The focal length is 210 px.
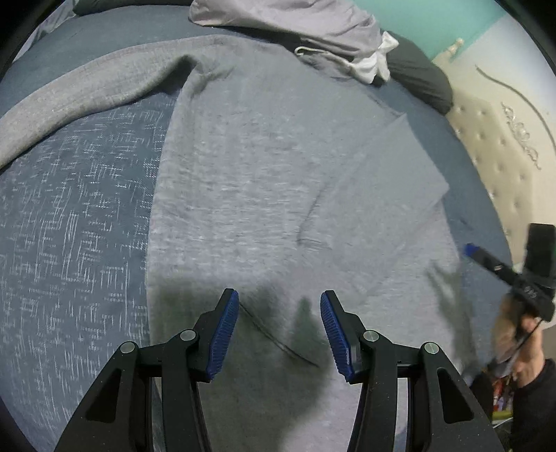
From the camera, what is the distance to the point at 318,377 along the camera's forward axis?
0.138m

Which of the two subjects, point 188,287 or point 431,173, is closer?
point 188,287

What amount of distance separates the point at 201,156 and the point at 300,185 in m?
0.095

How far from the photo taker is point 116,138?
137 millimetres

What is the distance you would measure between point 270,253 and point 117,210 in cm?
12.3

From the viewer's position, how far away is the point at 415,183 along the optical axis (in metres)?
0.315

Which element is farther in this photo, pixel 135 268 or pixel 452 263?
pixel 452 263

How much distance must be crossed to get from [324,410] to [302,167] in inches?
8.82

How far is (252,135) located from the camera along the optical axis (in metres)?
0.195

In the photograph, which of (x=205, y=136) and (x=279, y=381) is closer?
(x=279, y=381)

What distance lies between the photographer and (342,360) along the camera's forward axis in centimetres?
6.9

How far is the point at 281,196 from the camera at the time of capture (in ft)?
0.605

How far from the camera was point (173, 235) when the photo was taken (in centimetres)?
13.3

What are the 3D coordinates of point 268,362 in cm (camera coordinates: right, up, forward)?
(-0.7, -8.6, 12.9)

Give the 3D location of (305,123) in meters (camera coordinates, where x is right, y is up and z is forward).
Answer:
(0.034, 0.142, 0.241)

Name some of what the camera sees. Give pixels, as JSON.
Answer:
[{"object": "blue bed", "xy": [76, 216]}]

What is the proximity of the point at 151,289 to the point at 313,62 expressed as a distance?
512 millimetres

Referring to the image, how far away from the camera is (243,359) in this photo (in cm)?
12.4
